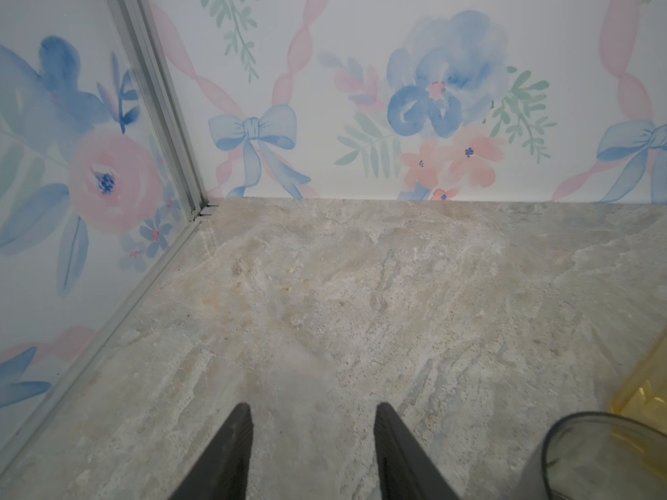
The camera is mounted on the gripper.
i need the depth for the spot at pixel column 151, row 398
218 mm
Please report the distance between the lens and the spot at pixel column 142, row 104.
392 mm
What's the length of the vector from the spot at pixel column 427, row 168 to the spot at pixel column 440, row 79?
114 mm
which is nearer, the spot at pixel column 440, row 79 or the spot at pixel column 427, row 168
the spot at pixel column 440, row 79
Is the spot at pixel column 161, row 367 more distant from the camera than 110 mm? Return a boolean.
true
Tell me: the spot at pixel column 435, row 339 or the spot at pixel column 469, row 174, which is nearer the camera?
the spot at pixel column 435, row 339
